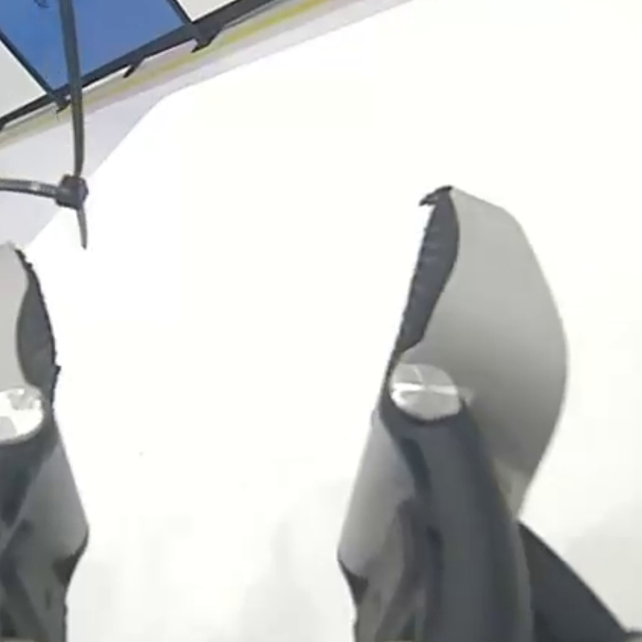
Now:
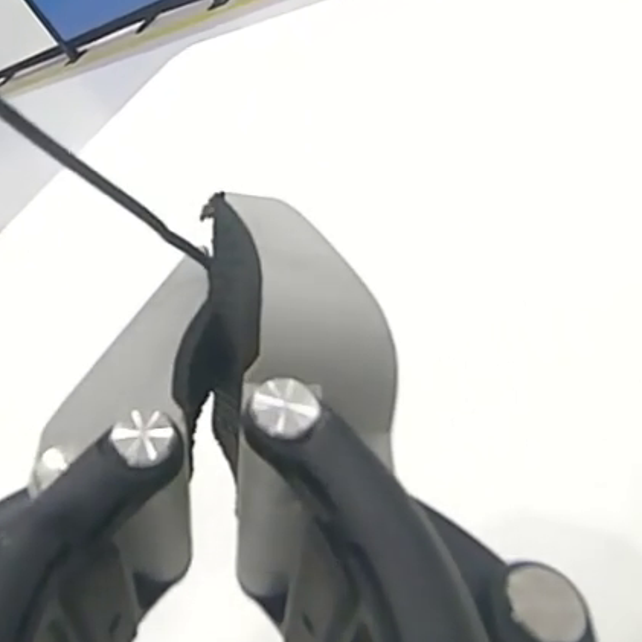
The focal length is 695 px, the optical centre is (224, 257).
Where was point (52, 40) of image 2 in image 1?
[41, 89]
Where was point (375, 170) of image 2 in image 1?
[355, 202]
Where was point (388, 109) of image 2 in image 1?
[364, 143]
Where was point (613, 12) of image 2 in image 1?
[569, 41]
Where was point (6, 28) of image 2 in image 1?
out of view
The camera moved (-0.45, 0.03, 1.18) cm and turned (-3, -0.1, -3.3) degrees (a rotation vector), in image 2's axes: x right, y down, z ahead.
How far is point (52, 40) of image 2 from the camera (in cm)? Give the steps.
In image 1: (41, 89)
Lens distortion: small
Corrected for the turn = (41, 89) rotated by (3, 0.1, 3.3) degrees = (51, 40)
Shift in x = 51 − 52 = -1 px, too small to triangulate
Depth ≈ 383.0 cm
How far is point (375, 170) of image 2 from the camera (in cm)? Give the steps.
In image 1: (355, 202)
Lens distortion: small
Corrected for the turn = (355, 202) rotated by (3, 0.1, 3.3) degrees = (361, 173)
Shift in x = 361 − 375 = -14 px
Pixels from centre = 361 − 224 = 137 px
Depth = (focal length × move right − pixels from centre × move ahead) / shift = (695 × (-0.45) − 137 × 1.18) / (-14) = (-312.75 − 161.66) / (-14) = -474.41 / (-14) = 33.9 cm
